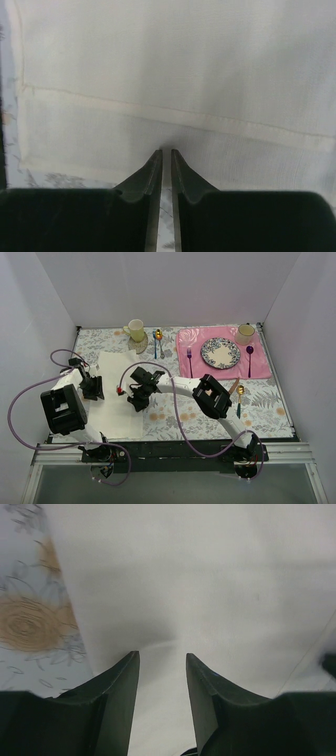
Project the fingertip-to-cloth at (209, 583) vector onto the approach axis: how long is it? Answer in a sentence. The axial distance from the jaws to the cloth at (209, 583) is 0.036 m.
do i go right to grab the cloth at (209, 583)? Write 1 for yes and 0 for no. 1
